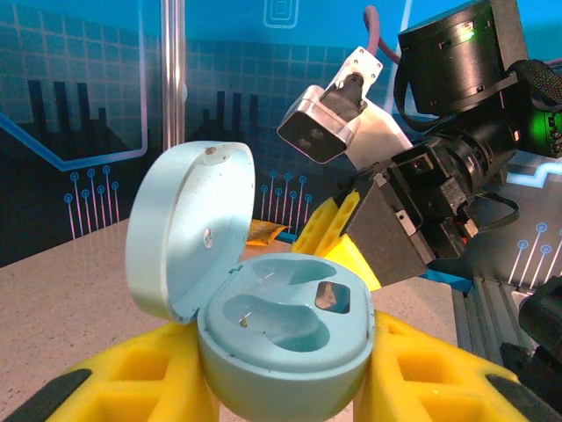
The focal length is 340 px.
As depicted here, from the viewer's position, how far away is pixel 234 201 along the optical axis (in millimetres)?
106

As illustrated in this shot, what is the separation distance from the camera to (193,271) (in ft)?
0.285

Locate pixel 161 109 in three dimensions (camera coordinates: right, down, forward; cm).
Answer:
(-29.0, -24.4, 82.3)

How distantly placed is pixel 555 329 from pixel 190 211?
1.327 feet

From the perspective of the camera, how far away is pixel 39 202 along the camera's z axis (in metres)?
0.599

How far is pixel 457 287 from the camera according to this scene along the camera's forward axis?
672 millimetres

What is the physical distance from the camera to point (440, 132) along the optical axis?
24.2cm

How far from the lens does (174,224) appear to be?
78mm

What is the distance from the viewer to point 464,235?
194 millimetres

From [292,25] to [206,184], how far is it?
0.701 m

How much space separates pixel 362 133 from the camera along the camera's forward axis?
21.5 cm

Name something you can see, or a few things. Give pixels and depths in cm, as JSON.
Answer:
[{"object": "pale blue case", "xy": [285, 330], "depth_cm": 7.7}]

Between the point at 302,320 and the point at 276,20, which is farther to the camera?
the point at 276,20

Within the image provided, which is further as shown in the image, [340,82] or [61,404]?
[340,82]

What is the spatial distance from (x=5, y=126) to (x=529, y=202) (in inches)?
34.98

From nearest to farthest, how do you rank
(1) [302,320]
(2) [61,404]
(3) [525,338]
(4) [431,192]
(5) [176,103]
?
(2) [61,404] → (1) [302,320] → (4) [431,192] → (3) [525,338] → (5) [176,103]

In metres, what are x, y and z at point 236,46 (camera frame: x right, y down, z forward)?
(-0.097, -0.359, 0.743)

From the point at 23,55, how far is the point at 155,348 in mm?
655
